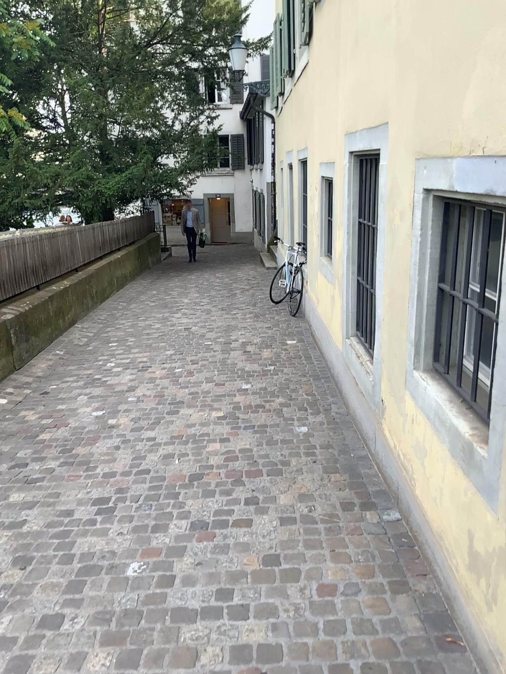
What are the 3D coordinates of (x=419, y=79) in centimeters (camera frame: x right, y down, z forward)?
(65, -98, 219)

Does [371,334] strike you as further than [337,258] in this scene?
No

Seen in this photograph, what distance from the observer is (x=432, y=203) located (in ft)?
7.35

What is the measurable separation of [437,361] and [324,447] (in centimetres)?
129

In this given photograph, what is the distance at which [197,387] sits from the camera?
476 cm

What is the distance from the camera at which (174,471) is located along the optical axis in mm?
3279

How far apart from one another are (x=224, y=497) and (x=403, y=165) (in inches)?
73.3

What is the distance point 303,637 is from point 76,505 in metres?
1.51

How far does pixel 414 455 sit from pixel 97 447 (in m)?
2.11

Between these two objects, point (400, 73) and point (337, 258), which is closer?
point (400, 73)

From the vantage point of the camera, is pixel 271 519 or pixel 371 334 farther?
pixel 371 334

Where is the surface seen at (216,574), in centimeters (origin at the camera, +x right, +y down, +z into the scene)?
(-15, 102, 233)

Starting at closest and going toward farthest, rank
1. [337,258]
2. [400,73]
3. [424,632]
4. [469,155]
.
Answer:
[469,155] < [424,632] < [400,73] < [337,258]

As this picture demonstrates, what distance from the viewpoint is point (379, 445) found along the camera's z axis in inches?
125

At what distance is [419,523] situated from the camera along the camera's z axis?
7.97 ft

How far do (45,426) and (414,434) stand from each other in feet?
9.14

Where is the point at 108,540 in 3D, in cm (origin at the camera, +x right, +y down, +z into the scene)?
(-68, 99, 263)

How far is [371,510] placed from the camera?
273 centimetres

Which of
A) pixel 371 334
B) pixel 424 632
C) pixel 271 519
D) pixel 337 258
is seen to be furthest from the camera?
pixel 337 258

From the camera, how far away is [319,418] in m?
4.02

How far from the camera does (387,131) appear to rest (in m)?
2.73

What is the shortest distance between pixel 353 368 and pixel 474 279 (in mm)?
2104

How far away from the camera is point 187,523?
272 cm
